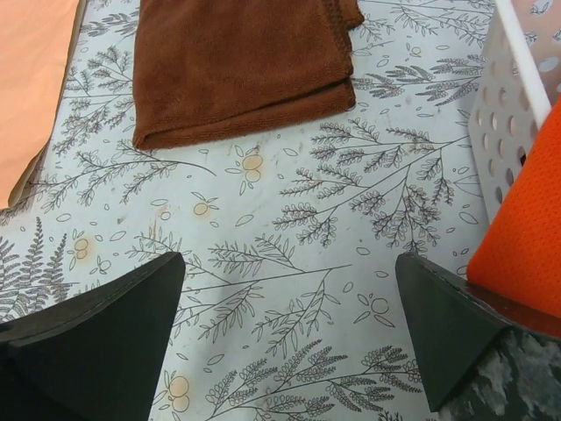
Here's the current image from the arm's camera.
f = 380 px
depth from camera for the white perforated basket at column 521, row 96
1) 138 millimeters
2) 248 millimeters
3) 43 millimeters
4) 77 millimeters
1)
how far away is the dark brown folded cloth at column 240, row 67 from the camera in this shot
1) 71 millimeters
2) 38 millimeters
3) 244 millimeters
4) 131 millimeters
3)
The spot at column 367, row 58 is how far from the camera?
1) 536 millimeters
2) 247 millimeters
2)
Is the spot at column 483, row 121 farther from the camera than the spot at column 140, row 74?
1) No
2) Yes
1)
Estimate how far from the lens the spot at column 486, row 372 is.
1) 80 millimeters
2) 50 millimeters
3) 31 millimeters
1)
